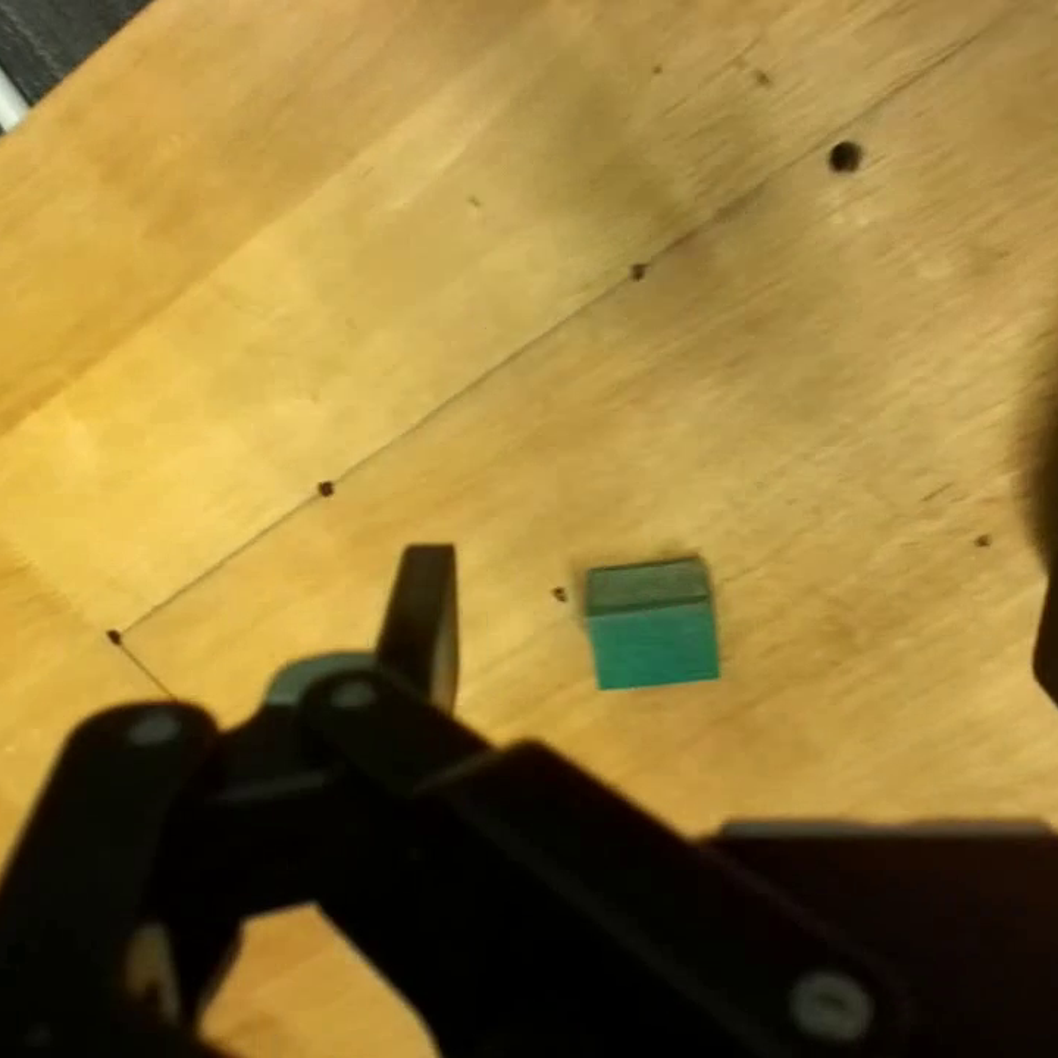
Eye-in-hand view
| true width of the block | 1.7 inches |
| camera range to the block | 14.3 inches |
